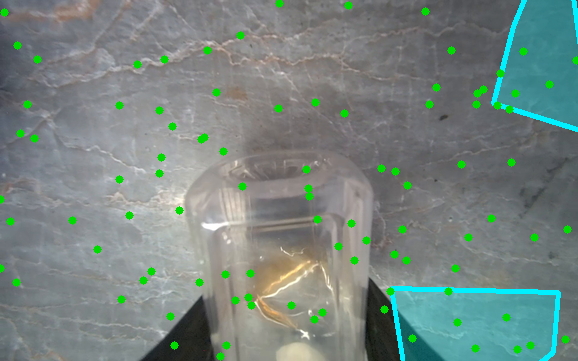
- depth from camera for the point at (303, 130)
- 10.8 cm
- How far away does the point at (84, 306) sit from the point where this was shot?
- 13.7 cm
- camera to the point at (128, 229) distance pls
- 12.4 cm
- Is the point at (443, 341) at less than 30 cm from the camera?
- yes
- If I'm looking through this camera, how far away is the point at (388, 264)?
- 12.1 cm
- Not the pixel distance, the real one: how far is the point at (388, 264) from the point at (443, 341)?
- 6.6 cm
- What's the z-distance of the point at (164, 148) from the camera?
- 11.3 cm
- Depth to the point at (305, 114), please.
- 10.6 cm
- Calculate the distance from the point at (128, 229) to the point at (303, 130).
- 12.0 cm
